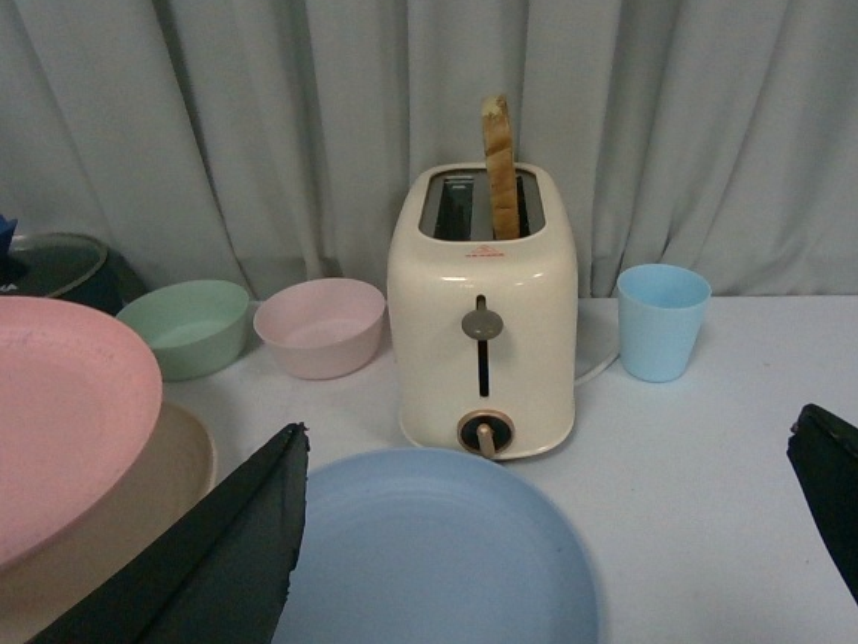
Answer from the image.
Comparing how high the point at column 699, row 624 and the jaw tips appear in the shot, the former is lower.
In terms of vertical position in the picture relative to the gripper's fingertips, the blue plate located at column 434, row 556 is further down.
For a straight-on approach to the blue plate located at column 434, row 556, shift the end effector 35 millimetres to the left and 252 millimetres down.
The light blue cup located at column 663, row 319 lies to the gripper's right.
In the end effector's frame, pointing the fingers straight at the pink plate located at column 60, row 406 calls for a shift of 267 millimetres to the left and 172 millimetres down.
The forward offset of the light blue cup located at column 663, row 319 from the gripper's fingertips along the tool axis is 319 millimetres.
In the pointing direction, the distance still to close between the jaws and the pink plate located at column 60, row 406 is 203 millimetres.
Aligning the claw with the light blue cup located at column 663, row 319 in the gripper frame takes 137 millimetres to the right and 182 millimetres down.
